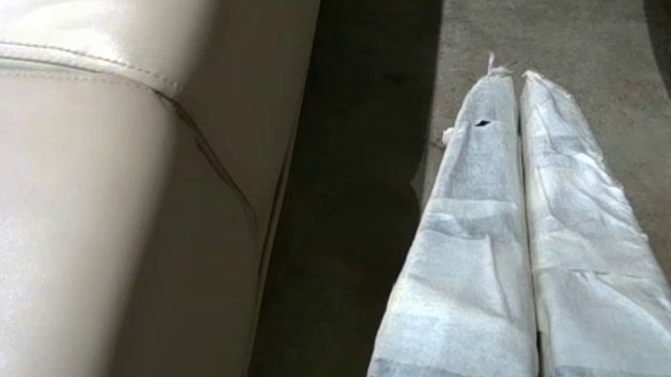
- farther from camera: the point at [225, 28] than the point at [251, 100]?
- No
- Let me know the depth of the point at [387, 248]. Answer in inches. Reply in plain English.
- About 29.7 inches.
- the point at [183, 158] further than 30 inches from cam
- No
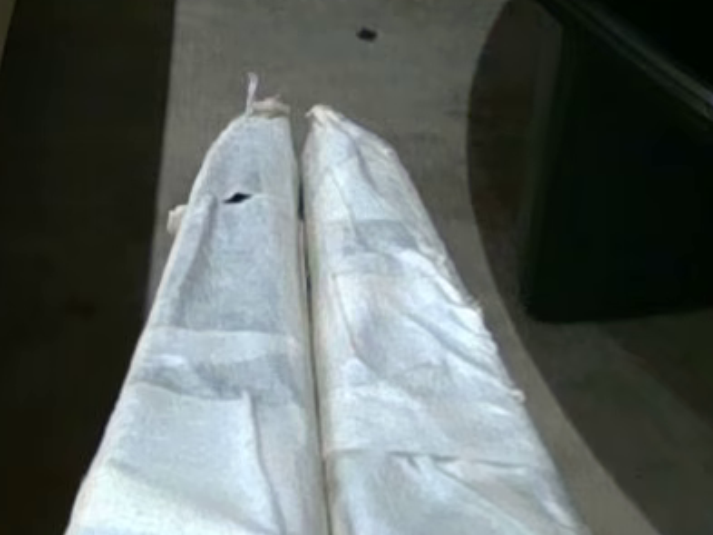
- Let me know the depth of the point at [568, 62]. Answer in inches. Reply in plain English.
- About 29.1 inches.
- the point at [652, 398] further than 90 inches from cam
- No
